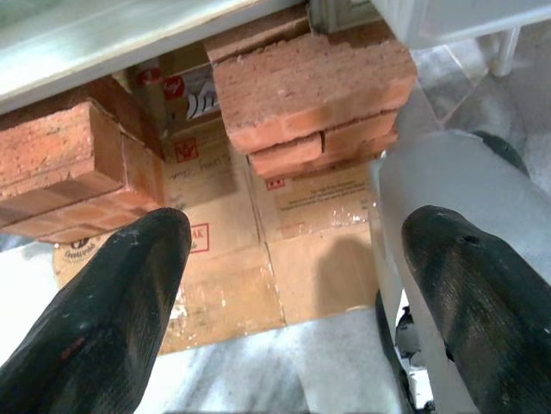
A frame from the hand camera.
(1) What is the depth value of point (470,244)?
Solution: About 0.071 m.
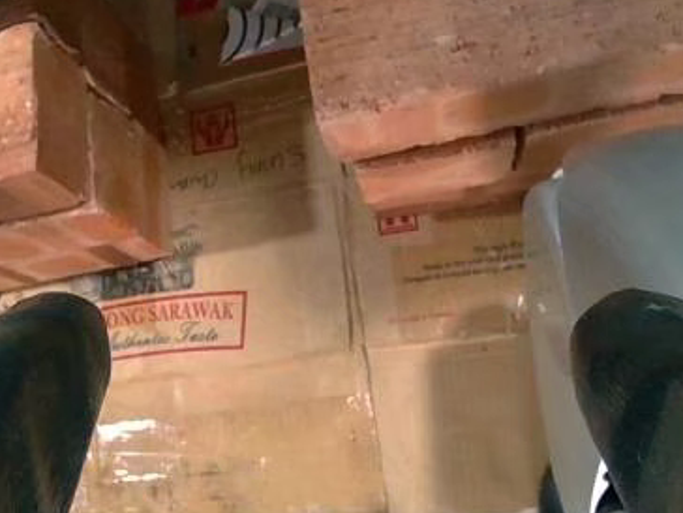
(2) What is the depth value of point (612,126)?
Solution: About 0.437 m.
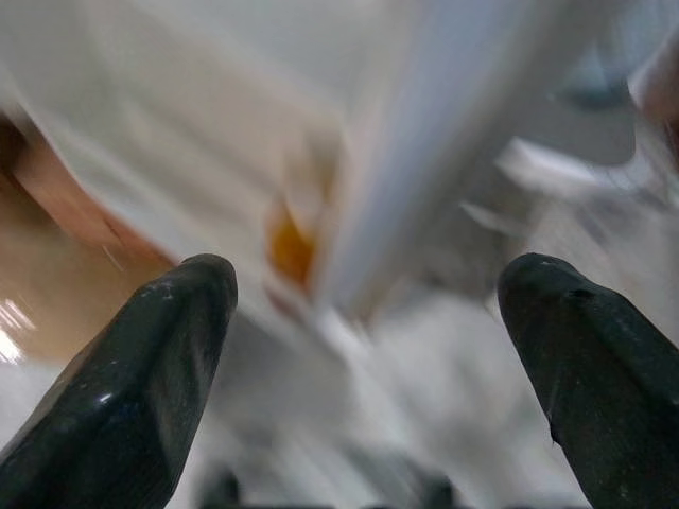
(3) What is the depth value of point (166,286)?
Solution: About 0.076 m.
